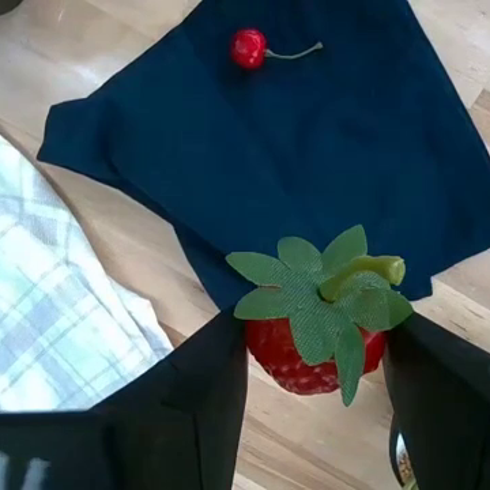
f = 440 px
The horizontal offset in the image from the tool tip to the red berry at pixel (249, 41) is 0.028 m left.
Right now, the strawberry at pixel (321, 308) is 0.017 m from the gripper tips.
